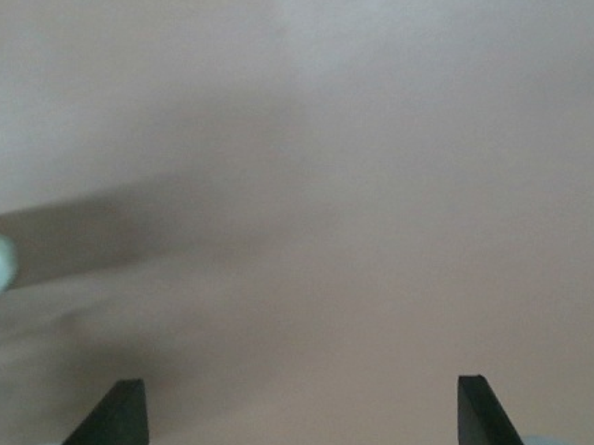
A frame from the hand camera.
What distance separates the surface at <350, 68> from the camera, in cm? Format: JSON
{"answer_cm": 48.6}
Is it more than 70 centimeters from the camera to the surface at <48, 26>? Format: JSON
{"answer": false}
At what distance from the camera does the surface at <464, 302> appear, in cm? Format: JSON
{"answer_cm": 56.6}
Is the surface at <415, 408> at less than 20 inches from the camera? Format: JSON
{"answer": false}
